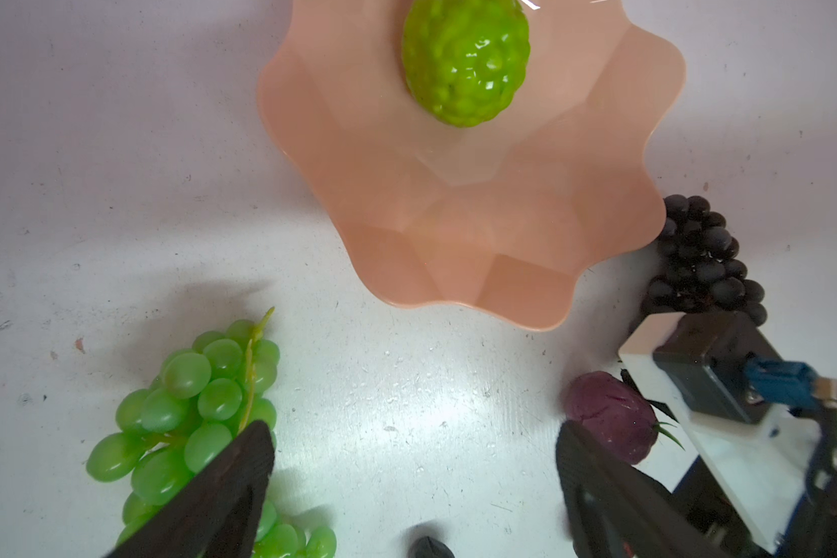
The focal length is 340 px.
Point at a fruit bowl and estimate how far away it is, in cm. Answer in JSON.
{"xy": [476, 215], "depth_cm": 23.8}
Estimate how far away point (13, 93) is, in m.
0.180
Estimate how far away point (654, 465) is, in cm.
29.9
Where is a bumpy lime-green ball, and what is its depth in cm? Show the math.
Location: (466, 26)
Endpoints: (402, 49), (529, 49)
Size in the image = 529 - 402 = 127 px
Physical size ≈ 6.8 cm
Depth = focal length · physical size / size in the image = 340 · 6.8 / 127 = 18.2 cm
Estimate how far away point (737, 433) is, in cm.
14.1
